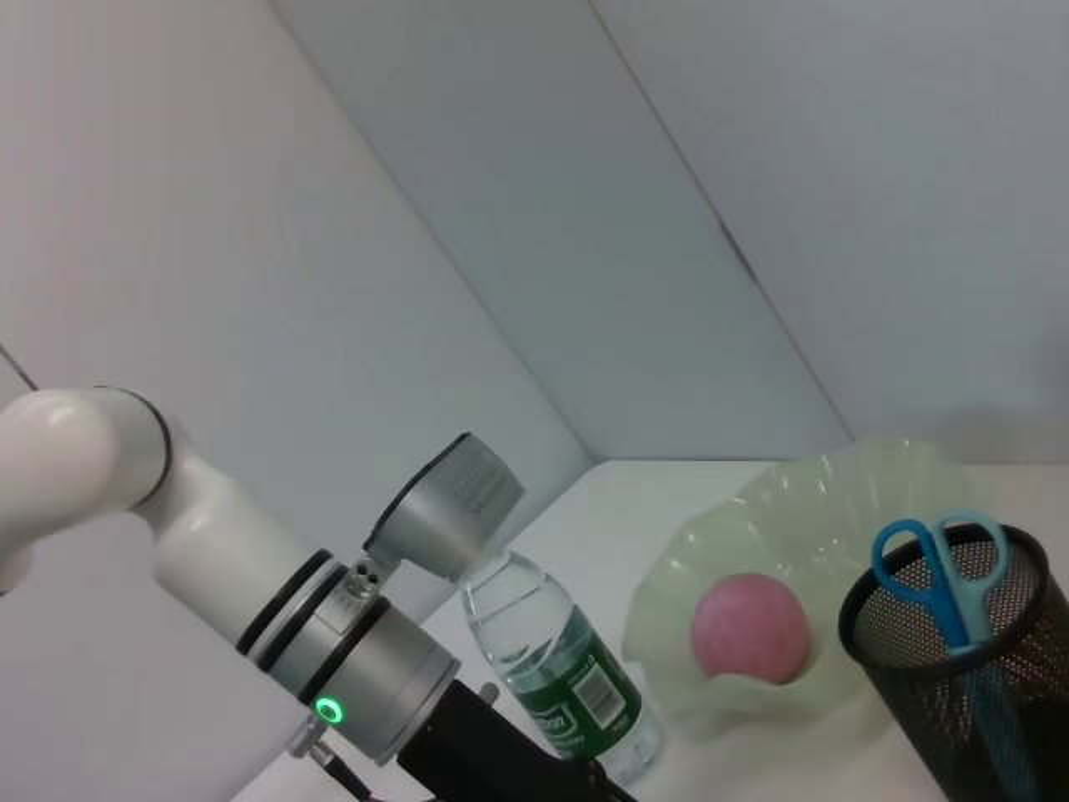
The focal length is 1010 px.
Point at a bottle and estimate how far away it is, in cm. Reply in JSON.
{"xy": [531, 634], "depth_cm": 55.5}
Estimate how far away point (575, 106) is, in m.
0.713
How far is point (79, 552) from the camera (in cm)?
85.8
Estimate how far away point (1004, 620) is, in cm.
40.1
